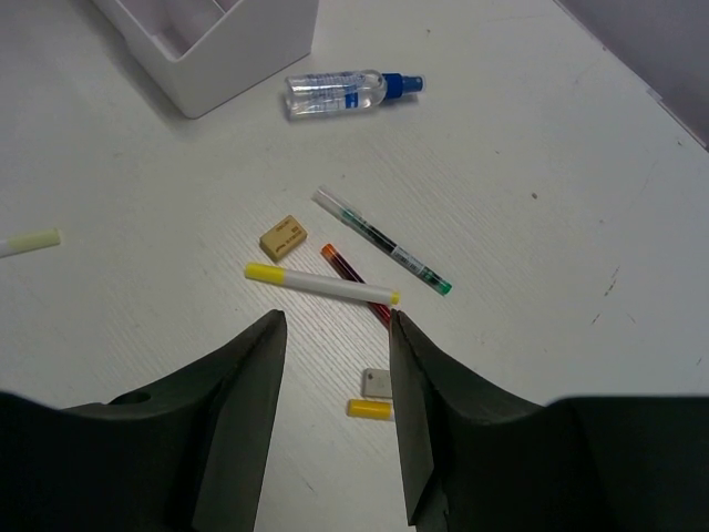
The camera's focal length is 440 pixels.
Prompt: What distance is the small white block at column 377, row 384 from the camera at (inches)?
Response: 13.1

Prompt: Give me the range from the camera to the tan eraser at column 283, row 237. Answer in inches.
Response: 13.8

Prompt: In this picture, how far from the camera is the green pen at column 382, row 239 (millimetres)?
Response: 370

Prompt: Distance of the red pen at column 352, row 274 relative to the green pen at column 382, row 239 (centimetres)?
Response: 4.0

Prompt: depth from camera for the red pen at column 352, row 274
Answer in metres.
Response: 0.358

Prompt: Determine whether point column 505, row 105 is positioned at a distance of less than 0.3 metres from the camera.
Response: No.

